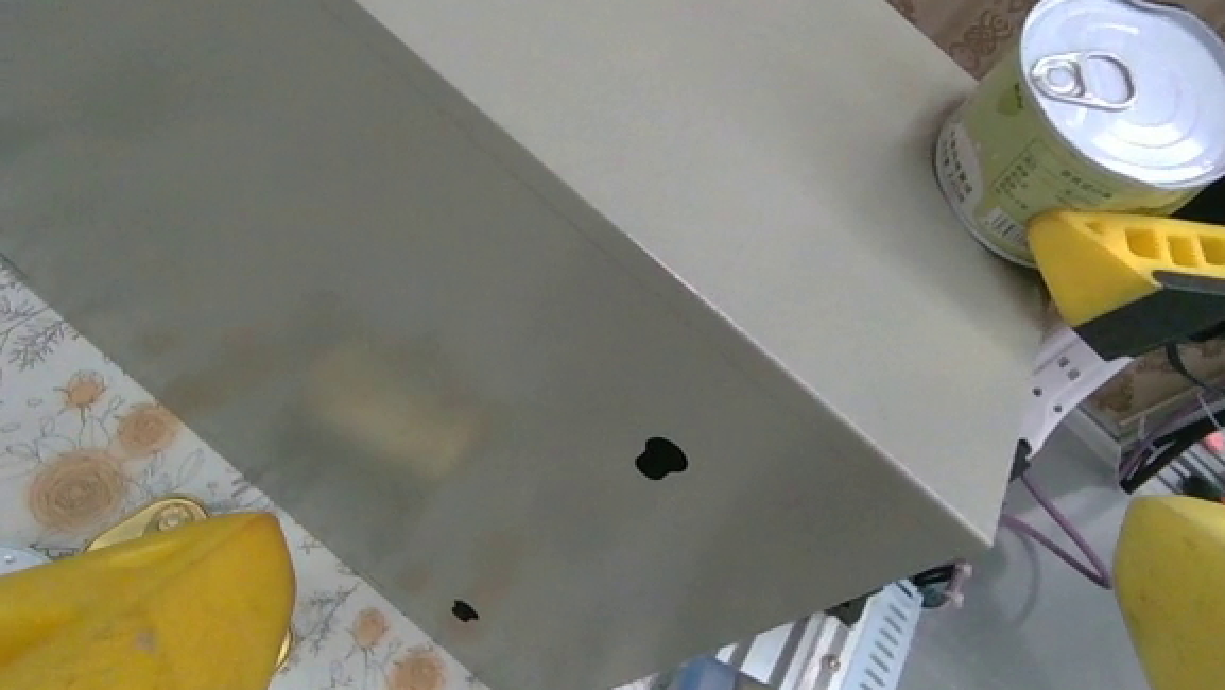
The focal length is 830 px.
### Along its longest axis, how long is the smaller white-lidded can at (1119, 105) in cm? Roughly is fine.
Maybe 10 cm.

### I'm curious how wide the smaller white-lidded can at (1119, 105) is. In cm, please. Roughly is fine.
Around 7 cm across.

